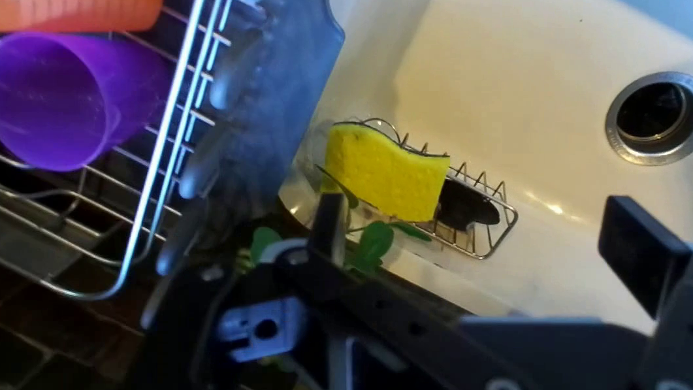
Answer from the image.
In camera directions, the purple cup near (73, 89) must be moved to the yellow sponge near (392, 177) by 8.0 in right, 2.4 in down and 6.0 in forward.
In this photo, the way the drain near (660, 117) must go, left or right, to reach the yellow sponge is left.
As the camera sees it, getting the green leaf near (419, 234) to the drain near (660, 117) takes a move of 11.3 in right, 5.0 in up and 2.9 in forward.
